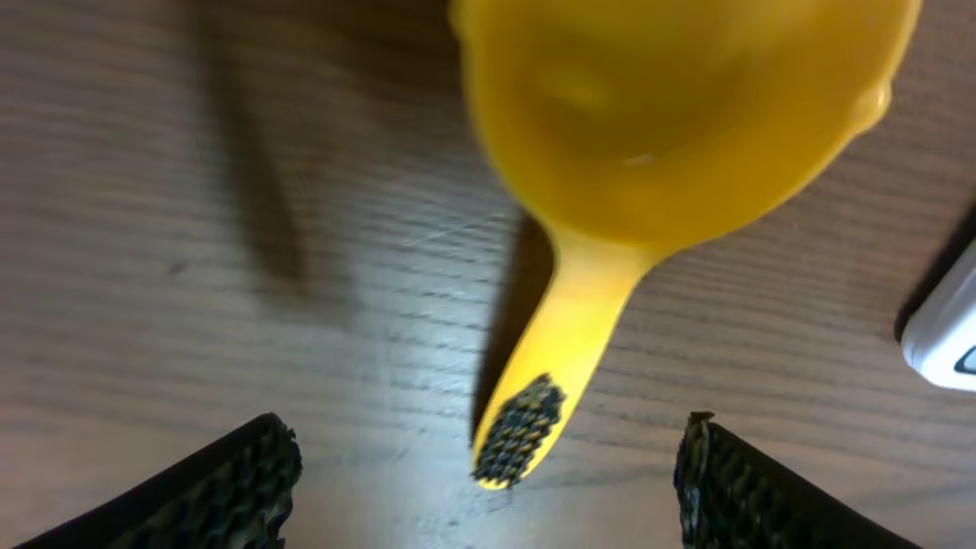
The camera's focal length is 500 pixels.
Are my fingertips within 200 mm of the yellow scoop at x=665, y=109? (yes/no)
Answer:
yes
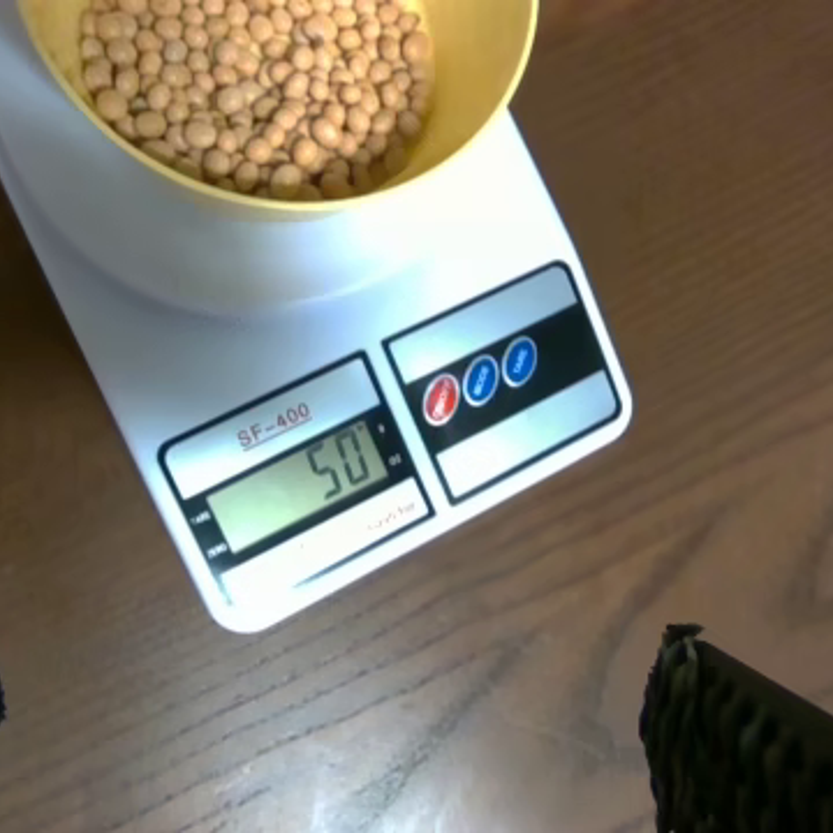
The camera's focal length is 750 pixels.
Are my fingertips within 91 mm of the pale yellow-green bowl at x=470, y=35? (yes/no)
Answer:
no
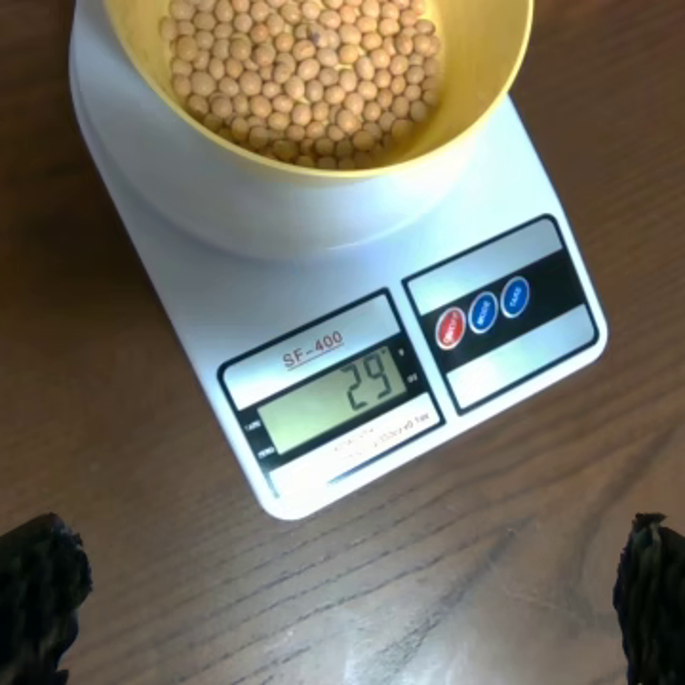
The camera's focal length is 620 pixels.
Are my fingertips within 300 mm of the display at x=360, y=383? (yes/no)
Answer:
yes
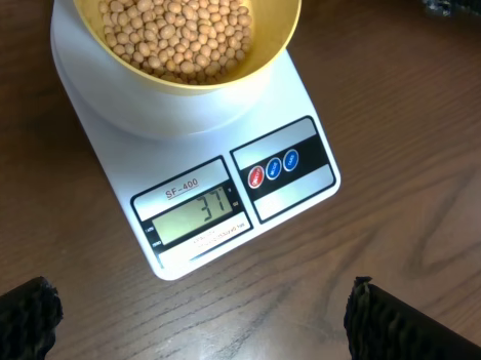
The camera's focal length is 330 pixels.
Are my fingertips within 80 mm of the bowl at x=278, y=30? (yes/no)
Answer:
no
